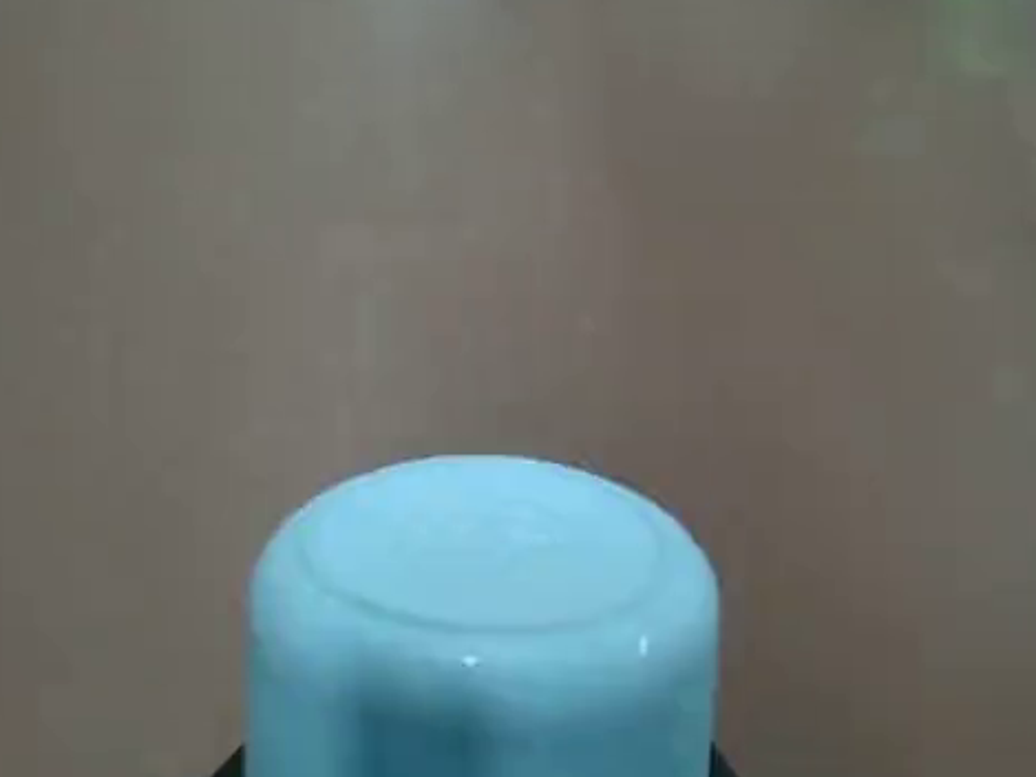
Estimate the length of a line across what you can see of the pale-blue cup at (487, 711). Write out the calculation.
Real size ≈ 5.2 cm
Edges: (250, 711), (712, 711)
Apparent size = 712 - 250 = 462 px
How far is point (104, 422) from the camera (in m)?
0.43
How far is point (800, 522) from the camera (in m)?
0.46
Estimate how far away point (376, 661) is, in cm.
8.3
